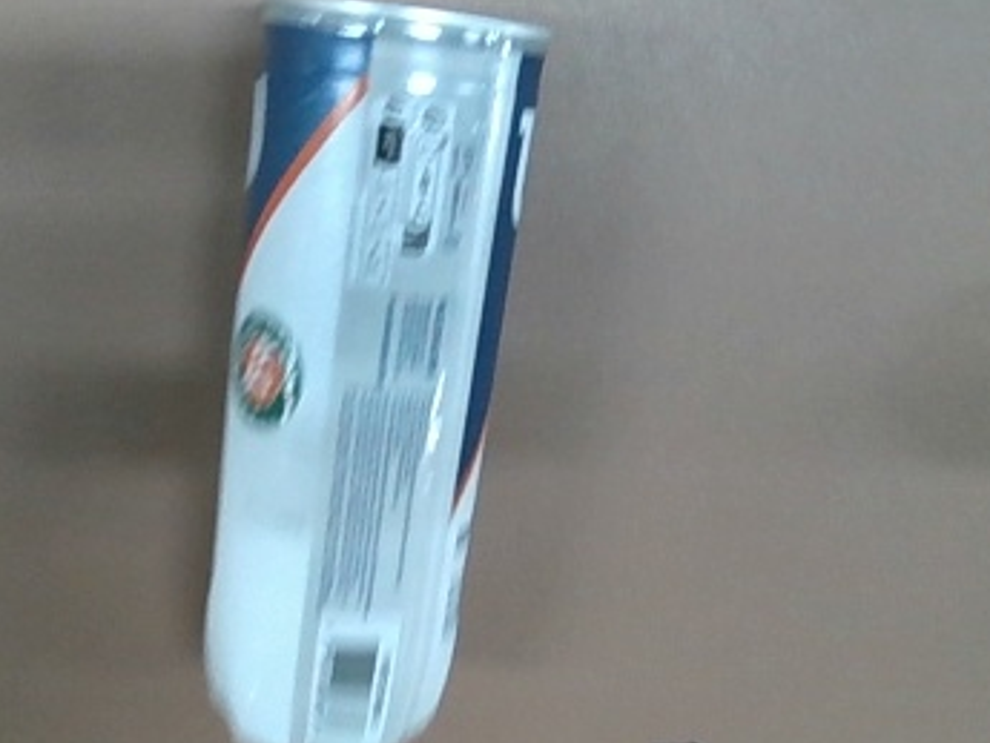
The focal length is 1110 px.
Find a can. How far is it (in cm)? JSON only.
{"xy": [394, 116], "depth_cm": 26.7}
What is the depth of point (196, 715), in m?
0.388
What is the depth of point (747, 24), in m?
0.321
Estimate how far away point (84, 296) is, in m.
0.345
